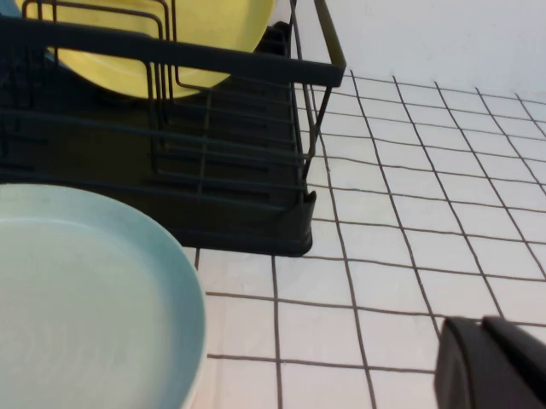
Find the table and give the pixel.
x=402, y=247
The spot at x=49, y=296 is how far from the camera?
0.283 m
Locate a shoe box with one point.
not found
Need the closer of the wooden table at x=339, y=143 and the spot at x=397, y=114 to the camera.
wooden table not found
